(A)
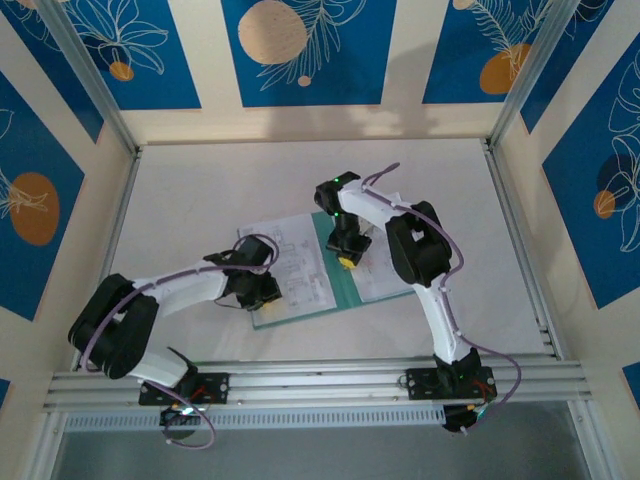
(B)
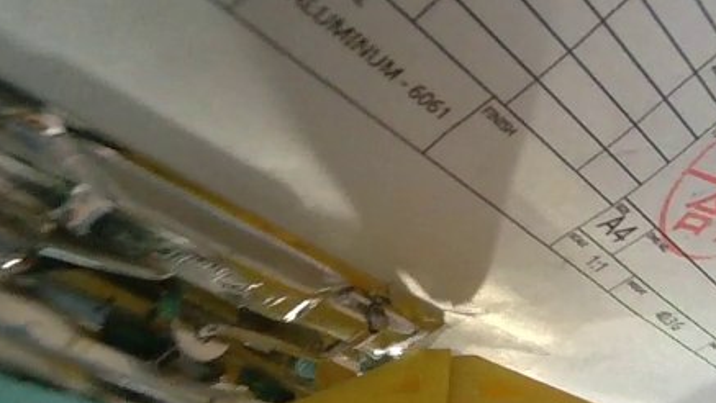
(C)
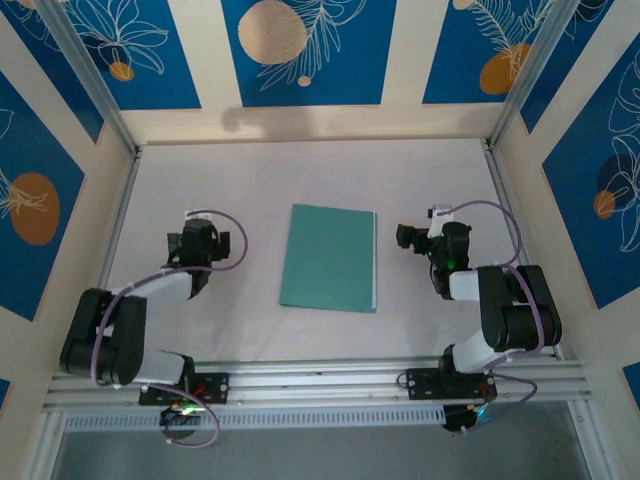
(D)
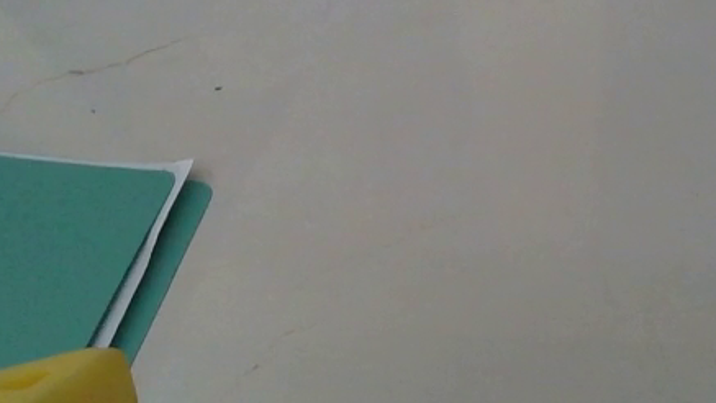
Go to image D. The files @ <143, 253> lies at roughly 19.8 cm from the camera.
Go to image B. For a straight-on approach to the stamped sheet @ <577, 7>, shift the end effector 1.3 cm to the right and 5.6 cm up.
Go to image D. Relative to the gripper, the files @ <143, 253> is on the left.
